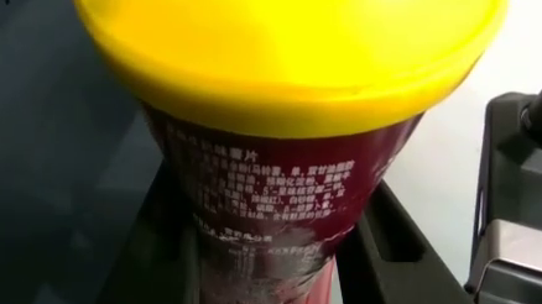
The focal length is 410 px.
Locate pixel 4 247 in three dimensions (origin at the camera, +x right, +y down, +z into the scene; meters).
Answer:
(-0.160, 0.058, 0.230)

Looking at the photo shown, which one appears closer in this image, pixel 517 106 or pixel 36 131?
pixel 36 131

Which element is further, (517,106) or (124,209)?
(517,106)

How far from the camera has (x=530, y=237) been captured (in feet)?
1.489

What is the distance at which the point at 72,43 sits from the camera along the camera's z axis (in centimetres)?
33.0

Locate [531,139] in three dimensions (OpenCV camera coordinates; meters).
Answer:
(0.320, -0.016, 0.537)

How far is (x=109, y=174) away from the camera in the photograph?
26.5 centimetres

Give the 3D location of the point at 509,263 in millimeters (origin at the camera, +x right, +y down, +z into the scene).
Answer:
(240, 114, 437)

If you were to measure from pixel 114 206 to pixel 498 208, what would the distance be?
0.419 metres

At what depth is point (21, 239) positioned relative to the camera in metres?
0.234

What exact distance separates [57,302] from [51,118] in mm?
134

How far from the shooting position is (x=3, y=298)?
0.704 ft

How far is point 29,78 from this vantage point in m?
0.303

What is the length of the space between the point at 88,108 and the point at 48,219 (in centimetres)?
9.0

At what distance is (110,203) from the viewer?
25.5 centimetres

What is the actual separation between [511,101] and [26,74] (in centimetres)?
58.8

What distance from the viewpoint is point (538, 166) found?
51.4cm

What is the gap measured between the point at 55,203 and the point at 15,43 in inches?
6.40

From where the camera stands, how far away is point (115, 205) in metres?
0.254

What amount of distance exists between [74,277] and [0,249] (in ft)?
0.164
